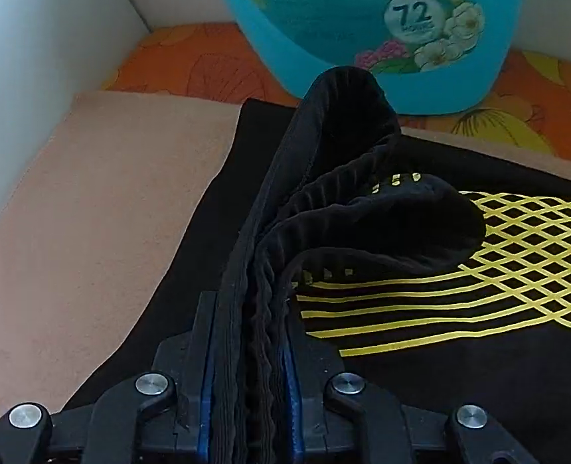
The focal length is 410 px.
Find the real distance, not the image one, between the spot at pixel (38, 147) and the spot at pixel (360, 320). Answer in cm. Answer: It's about 25.8 cm.
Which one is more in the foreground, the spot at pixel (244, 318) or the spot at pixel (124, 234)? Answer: That's the spot at pixel (244, 318).
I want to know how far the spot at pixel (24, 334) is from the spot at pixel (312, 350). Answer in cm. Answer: I'd say 19.9 cm.
